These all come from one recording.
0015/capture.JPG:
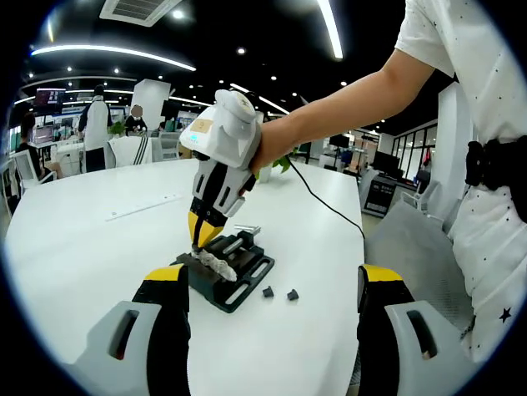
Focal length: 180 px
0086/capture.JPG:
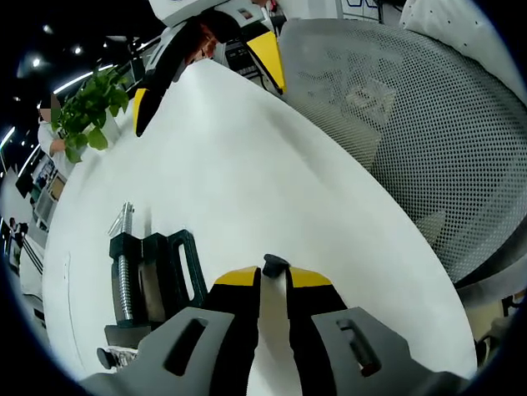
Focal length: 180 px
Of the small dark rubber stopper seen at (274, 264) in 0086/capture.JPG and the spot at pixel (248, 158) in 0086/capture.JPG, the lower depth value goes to the small dark rubber stopper seen at (274, 264) in 0086/capture.JPG.
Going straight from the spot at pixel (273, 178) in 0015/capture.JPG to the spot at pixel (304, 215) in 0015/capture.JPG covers 19 inches.
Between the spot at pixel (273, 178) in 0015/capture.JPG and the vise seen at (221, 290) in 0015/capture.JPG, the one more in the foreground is the vise seen at (221, 290) in 0015/capture.JPG.
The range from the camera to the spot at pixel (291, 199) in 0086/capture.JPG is 6 inches.
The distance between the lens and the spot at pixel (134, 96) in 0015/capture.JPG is 148 inches.
